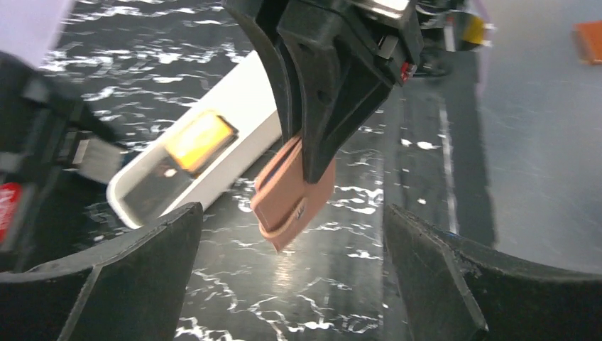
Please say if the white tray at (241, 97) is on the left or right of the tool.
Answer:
Left
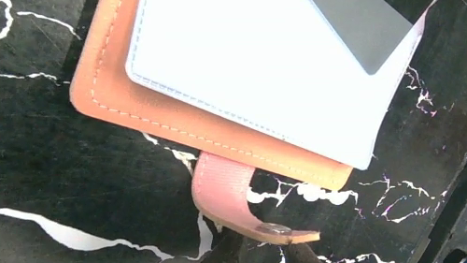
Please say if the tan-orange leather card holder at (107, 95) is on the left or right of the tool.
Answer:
Left
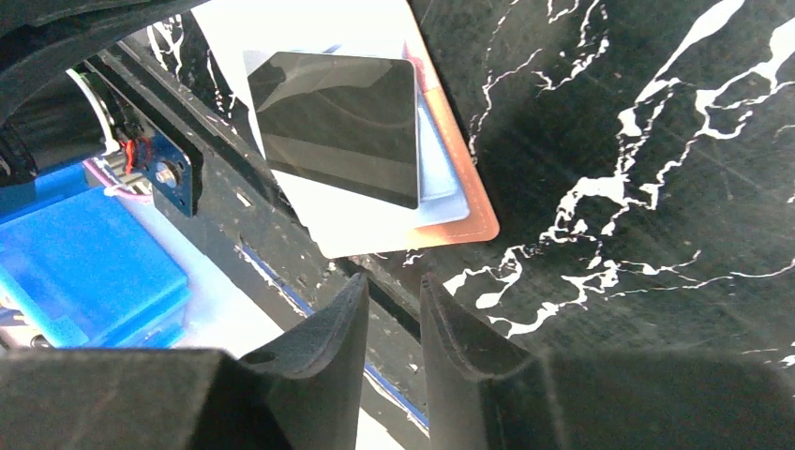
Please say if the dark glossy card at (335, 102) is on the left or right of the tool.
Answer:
Left
